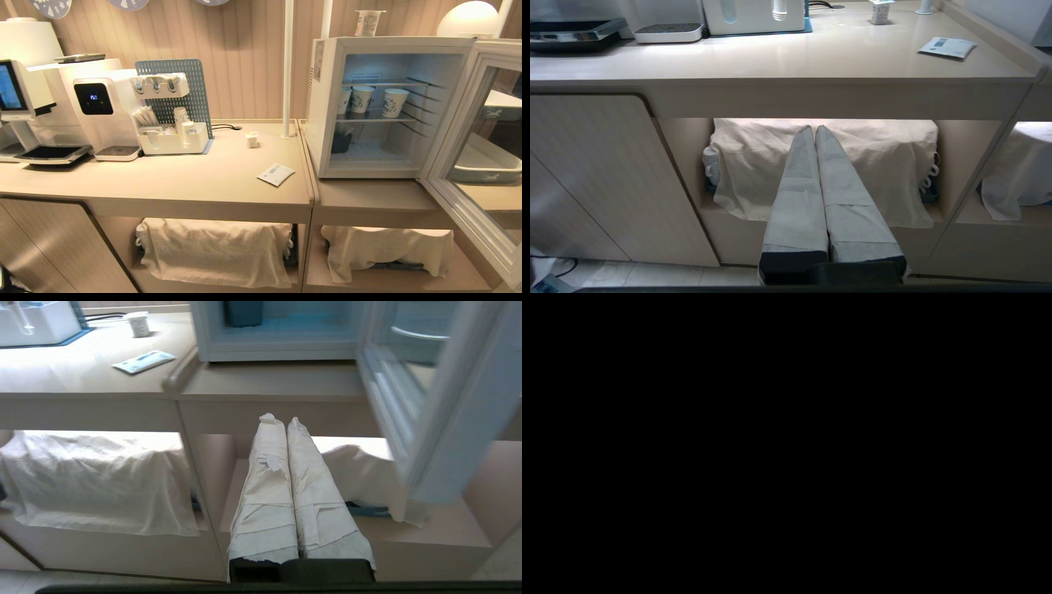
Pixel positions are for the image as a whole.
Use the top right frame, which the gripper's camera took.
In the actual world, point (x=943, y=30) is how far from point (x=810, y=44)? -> 0.385 meters.
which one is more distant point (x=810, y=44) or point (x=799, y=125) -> Point (x=799, y=125).
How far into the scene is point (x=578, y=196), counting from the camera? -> 0.899 meters.
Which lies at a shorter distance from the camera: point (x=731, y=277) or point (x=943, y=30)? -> Point (x=943, y=30).
